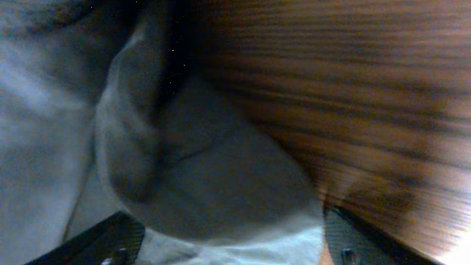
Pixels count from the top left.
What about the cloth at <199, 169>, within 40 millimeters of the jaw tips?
Yes.
